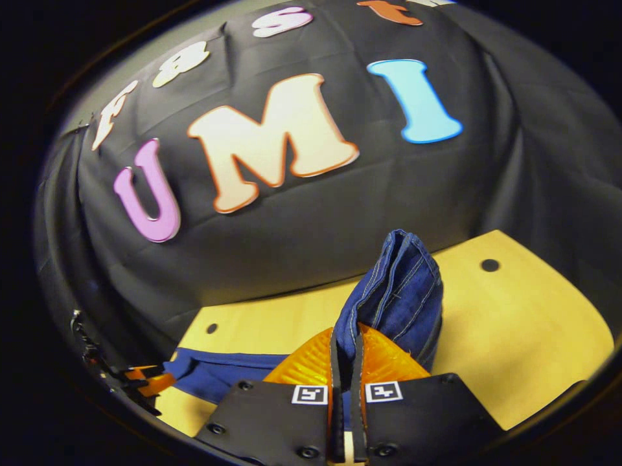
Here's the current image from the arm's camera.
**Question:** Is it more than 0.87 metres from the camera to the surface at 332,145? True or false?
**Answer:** False

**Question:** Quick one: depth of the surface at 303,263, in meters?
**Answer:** 0.497

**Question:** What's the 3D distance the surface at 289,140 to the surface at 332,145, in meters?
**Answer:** 0.080

